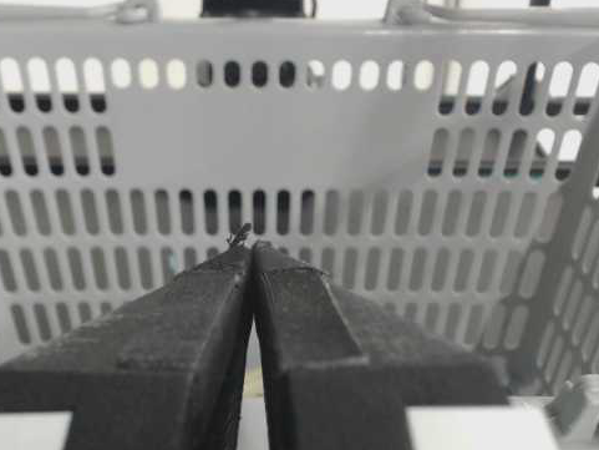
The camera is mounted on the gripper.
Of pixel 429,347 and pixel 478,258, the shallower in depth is pixel 429,347.
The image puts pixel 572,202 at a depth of 52.5 cm.
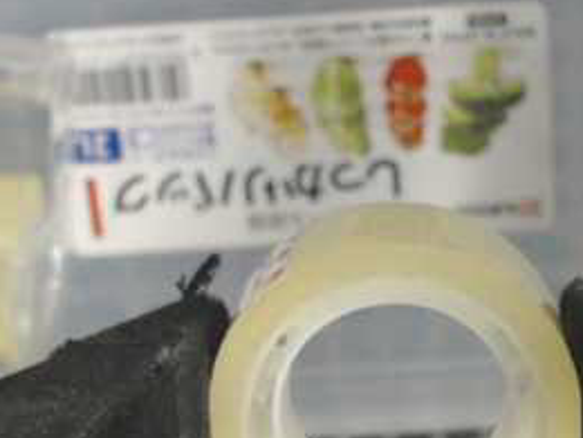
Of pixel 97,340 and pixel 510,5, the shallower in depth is pixel 97,340.
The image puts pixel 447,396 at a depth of 34.5 cm.
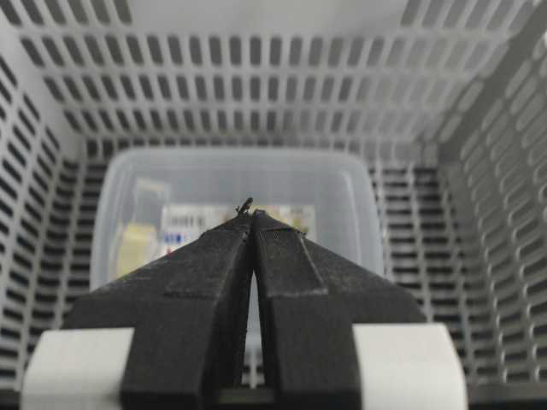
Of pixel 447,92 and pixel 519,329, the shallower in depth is pixel 519,329.
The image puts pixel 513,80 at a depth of 42.9 cm.
